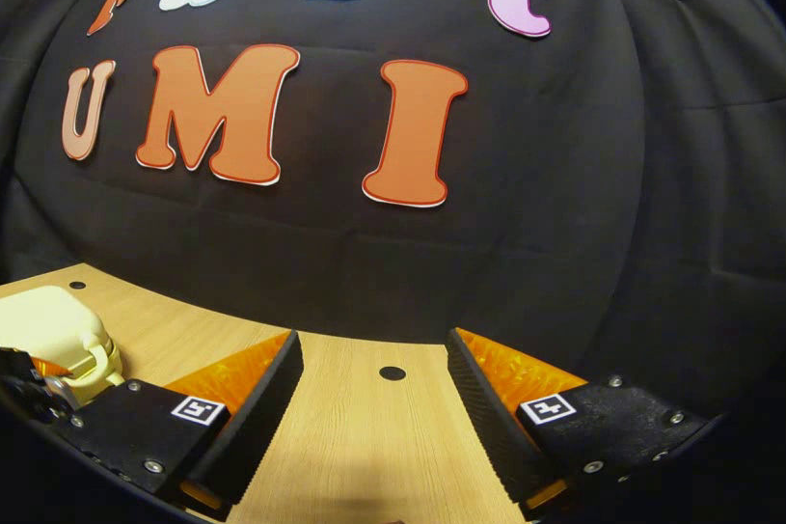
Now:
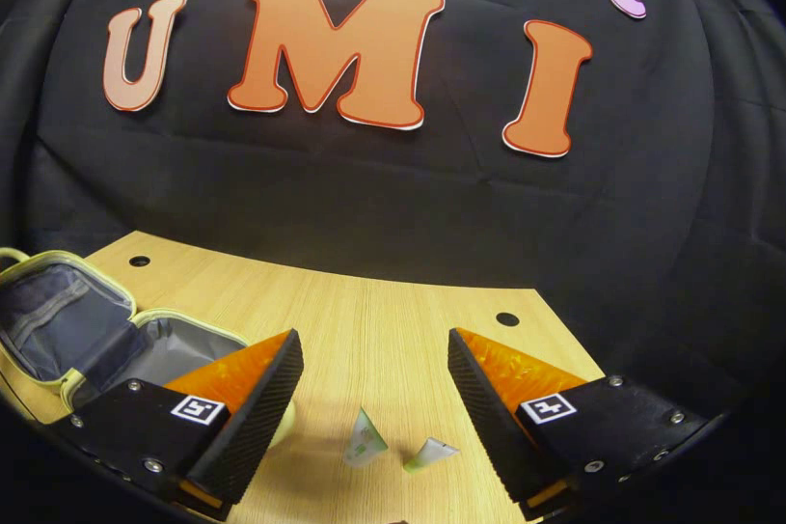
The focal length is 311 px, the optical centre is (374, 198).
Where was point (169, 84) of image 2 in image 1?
[101, 139]
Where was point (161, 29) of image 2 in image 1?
[97, 91]
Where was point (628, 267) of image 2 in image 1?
[557, 319]
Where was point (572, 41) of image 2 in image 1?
[441, 76]
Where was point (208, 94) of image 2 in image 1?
[127, 149]
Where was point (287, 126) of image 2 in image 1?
[178, 181]
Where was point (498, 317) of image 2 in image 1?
[382, 370]
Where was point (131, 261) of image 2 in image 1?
[71, 284]
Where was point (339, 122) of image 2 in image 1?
[213, 178]
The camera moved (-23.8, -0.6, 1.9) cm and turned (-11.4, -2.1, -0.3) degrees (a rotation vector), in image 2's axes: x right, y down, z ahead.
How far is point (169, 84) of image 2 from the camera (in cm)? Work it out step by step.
Match in image 1: (101, 139)
Lens distortion: too large to triangulate
Estimated depth ≈ 51.0 cm
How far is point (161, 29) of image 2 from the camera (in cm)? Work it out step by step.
Match in image 1: (97, 91)
Lens distortion: too large to triangulate
Estimated depth ≈ 45.7 cm
